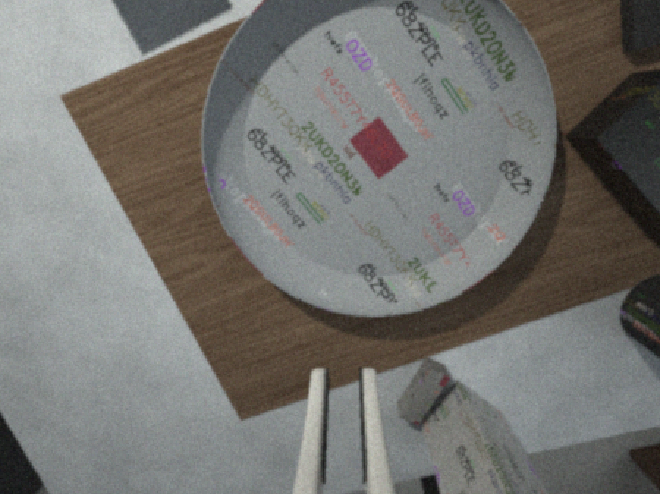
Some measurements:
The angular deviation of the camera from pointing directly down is 18 deg.
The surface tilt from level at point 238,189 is 36 deg.
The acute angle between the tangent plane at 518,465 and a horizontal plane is 90 deg.
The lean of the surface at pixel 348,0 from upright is 56 deg.
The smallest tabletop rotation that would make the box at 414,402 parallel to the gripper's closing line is 63 deg.
